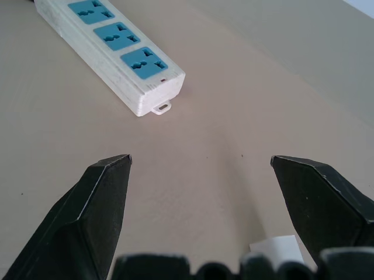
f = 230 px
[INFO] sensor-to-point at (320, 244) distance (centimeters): 7.2
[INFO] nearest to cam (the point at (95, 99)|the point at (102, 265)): point at (102, 265)
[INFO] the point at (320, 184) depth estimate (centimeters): 7.0
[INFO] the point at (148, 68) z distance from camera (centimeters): 22.0
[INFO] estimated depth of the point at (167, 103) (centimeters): 24.9
